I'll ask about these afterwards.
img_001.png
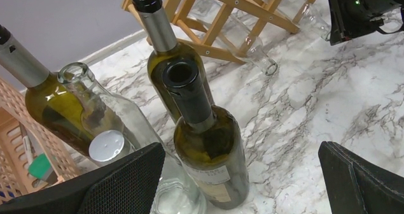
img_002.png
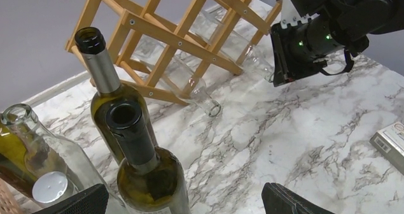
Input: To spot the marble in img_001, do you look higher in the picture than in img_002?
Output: Yes.
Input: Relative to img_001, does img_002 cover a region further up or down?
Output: Up.
